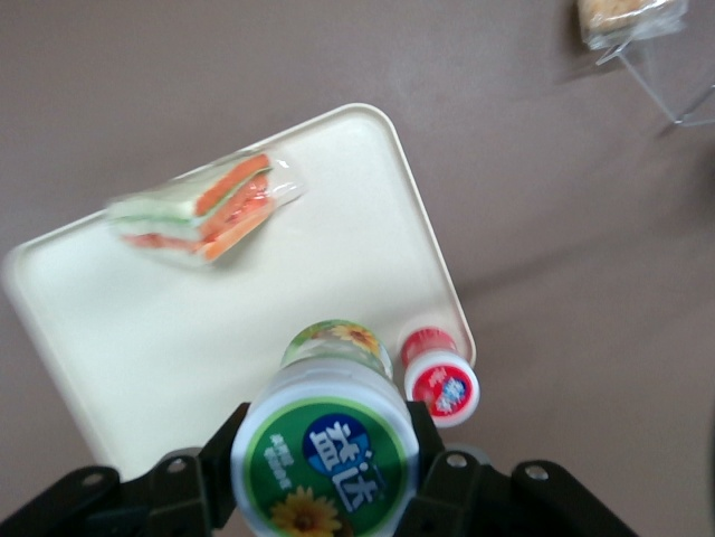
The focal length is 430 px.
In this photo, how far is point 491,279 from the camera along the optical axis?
39.6 cm

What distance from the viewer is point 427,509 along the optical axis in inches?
3.18

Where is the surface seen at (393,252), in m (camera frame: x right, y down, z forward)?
(0.029, -0.015, 0.393)

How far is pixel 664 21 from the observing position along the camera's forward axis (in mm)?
318

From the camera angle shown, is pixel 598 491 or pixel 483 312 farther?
pixel 598 491

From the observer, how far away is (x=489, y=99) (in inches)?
14.54

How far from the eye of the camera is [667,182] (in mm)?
375

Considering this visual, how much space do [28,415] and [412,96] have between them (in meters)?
0.494

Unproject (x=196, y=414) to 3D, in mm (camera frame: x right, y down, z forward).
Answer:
(-167, 146, 429)

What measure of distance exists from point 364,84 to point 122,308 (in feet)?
1.015

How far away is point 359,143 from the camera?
37.8 cm

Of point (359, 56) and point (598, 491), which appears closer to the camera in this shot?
point (359, 56)

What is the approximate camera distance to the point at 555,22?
0.356 m

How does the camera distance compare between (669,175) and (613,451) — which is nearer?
(669,175)

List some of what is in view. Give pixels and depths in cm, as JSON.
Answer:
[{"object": "green gum", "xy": [327, 450], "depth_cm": 11.8}, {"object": "red-lidded bottle", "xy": [442, 388], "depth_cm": 32.5}]

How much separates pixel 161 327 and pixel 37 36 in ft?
0.915

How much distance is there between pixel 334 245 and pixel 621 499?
383 mm

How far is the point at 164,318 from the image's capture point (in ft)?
1.356
